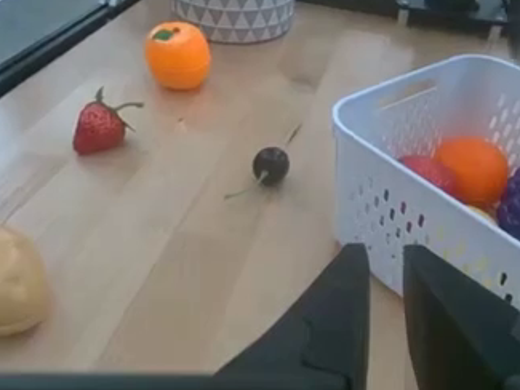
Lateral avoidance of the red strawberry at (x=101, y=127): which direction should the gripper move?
right
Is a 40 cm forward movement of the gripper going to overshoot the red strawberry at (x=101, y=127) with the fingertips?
yes
